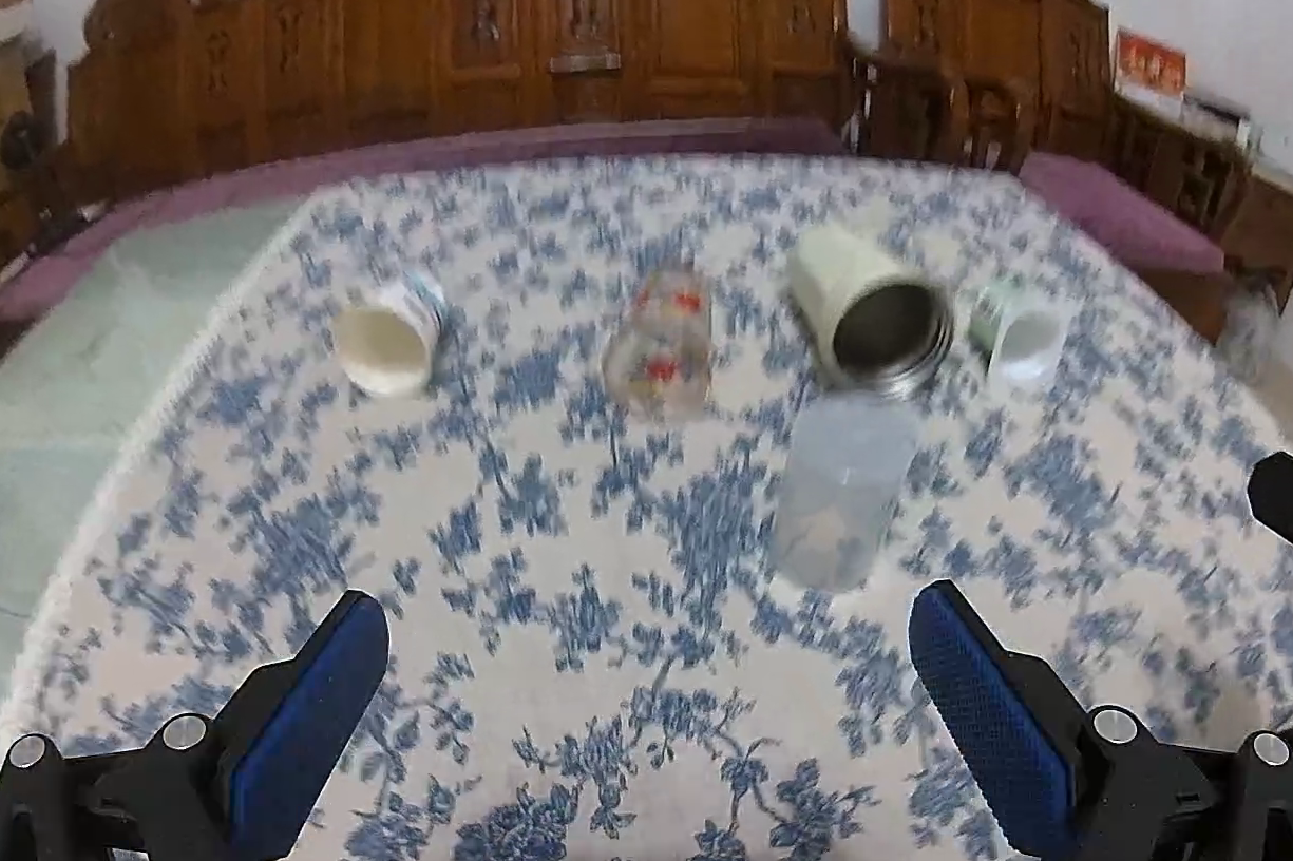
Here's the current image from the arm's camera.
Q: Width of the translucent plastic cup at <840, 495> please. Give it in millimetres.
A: approx. 53 mm
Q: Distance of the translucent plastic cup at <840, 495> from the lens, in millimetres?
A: approx. 264 mm
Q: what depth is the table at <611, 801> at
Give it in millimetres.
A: approx. 224 mm
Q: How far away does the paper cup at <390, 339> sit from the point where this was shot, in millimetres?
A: approx. 406 mm
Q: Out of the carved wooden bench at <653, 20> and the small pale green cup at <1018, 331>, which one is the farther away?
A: the carved wooden bench
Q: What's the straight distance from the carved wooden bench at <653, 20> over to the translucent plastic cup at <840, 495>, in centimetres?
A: approx. 133.8 cm
